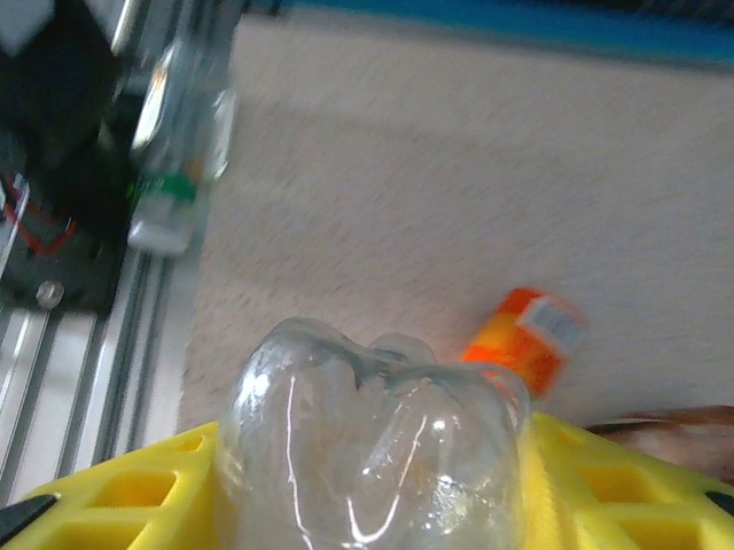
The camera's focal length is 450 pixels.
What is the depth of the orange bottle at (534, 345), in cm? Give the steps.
Physical size ≈ 5.2 cm
Edge pixels: (491, 317), (563, 364)
Apparent size = √((563 - 491)² + (364 - 317)²) = 86 px
Depth = focal length · physical size / apparent size = 450 · 5.2 / 86 = 27.2 cm
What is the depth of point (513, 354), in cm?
27.2
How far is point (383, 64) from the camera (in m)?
0.446
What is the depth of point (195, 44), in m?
0.432
